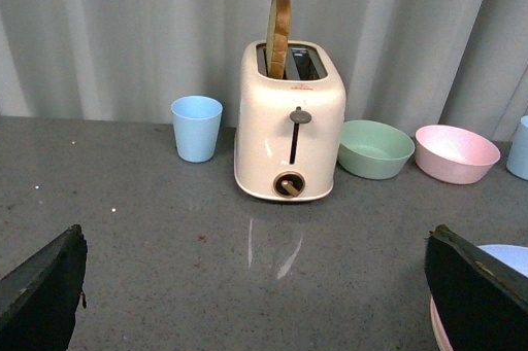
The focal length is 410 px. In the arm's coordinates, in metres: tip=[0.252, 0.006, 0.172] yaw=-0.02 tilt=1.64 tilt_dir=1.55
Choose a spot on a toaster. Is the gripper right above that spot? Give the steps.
Toaster: pixel (290, 116)
Spot straight below the gripper: below the picture
Gap right in the picture ≈ 0.077 m
Gap up in the picture ≈ 0.358 m
Picture right, in the arm's axes = (cos(yaw), sin(yaw)) = (cos(-0.02), sin(-0.02)) = (1.000, -0.020)
Picture up, in the arm's axes = (-sin(yaw), cos(yaw)) = (0.020, 1.000)
Move = gap right * picture right + gap up * picture up = 0.077 * (1.000, -0.020) + 0.358 * (0.020, 1.000) = (0.084, 0.356) m
Target = tip + move = (0.252, 0.006) + (0.084, 0.356) = (0.336, 0.362) m
Distance to move = sqrt(0.084^2 + 0.356^2) = 0.366 m
Lined up (within 0.02 m)? 0.366 >= 0.02, so no
